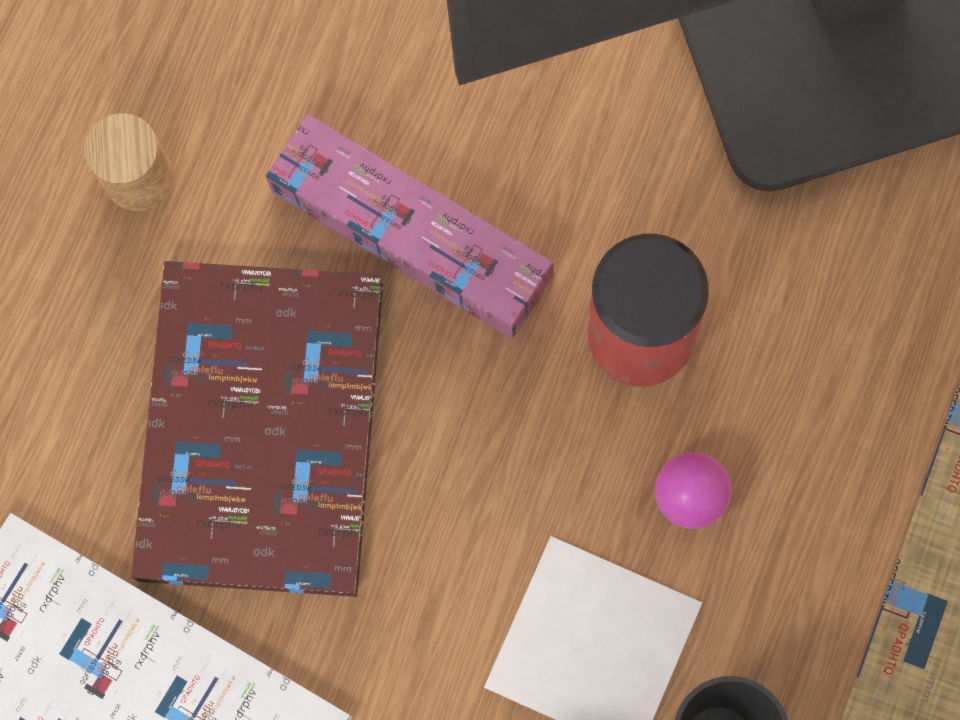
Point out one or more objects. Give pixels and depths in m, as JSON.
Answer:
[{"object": "tile", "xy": [592, 640], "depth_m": 1.300}, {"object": "box", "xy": [410, 226], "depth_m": 1.322}]

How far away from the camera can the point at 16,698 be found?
4.207 feet

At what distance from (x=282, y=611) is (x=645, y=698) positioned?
8.84 inches

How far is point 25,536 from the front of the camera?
1302mm

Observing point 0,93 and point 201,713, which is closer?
point 201,713

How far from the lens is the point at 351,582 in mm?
1290

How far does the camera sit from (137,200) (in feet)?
4.42

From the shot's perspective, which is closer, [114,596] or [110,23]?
[114,596]

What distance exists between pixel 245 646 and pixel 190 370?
0.17 metres

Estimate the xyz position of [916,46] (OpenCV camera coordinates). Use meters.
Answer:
(0.275, -0.197, 1.365)

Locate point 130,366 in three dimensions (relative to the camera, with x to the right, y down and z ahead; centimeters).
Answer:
(-21.7, 0.4, 134.6)

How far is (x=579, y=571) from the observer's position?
4.295 feet

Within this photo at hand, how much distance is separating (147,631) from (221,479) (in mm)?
100

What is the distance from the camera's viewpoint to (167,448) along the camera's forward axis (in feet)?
4.30

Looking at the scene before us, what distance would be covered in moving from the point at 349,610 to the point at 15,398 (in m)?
0.25

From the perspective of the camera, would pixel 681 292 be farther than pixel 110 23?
No

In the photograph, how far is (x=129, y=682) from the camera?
4.207 ft

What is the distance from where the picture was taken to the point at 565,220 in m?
1.36
